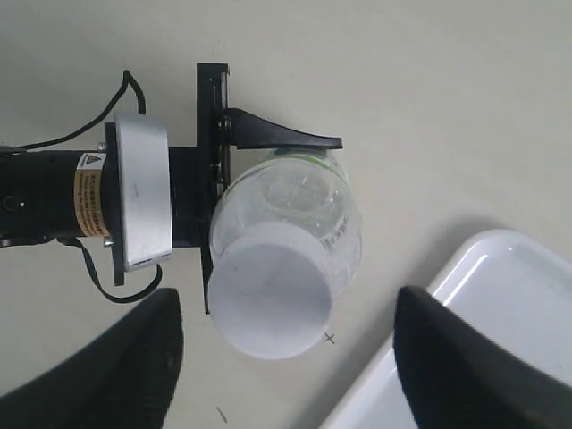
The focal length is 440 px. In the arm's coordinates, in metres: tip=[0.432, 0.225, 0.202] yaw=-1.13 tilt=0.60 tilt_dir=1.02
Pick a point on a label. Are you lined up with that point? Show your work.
Label: at (90, 165)
Going straight down, the gripper lands at: (296, 317)
Gap right in the image ≈ -0.161 m
Gap up in the image ≈ 0.069 m
Image right, in the arm's axes = (cos(yaw), sin(yaw)) = (cos(-1.13), sin(-1.13)) = (0.427, -0.904)
Image up, in the arm's axes = (-sin(yaw), cos(yaw)) = (0.904, 0.427)
Move = gap right * image right + gap up * image up = -0.161 * (0.427, -0.904) + 0.069 * (0.904, 0.427) = (-0.006, 0.175) m
Goal = tip + move = (0.432, 0.225) + (-0.006, 0.175) = (0.426, 0.400) m
Distance to move = sqrt((-0.006)^2 + 0.175^2) = 0.175 m
Lined up (within 0.02 m)? 0.175 >= 0.02, so no
